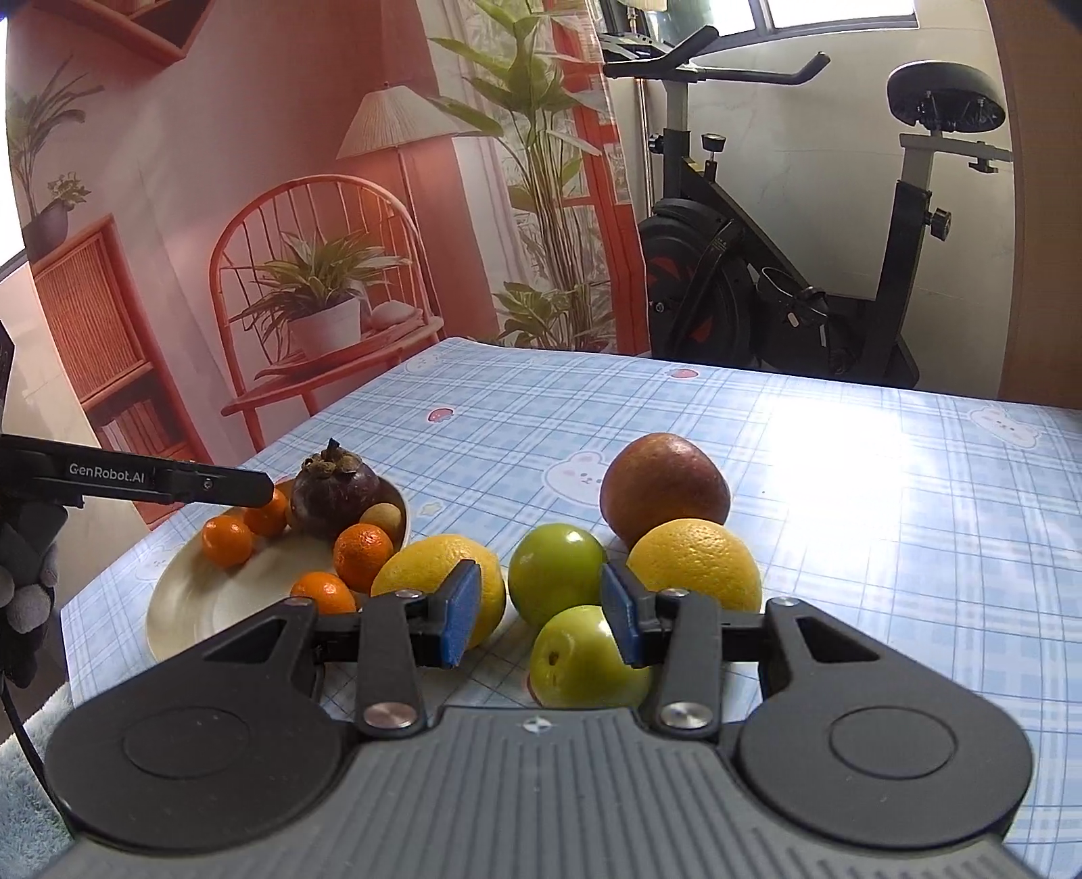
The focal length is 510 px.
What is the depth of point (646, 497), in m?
0.231
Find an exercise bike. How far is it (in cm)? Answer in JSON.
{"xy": [727, 297], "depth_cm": 109.5}
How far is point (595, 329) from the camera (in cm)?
116.7
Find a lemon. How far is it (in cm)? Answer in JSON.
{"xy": [689, 554], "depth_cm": 18.3}
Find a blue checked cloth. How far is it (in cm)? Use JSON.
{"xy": [926, 520], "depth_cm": 22.2}
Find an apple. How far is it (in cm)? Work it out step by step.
Position in the image: (554, 572)
Opposite edges: (508, 590), (603, 550)
Size in the image = sqrt((603 - 508)**2 + (590 - 550)**2) = 103 px
True size ~ 4.6 cm
Depth = focal length * true size / size in the image = 510 * 4.6 / 103 = 22.8 cm
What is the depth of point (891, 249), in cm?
68.0
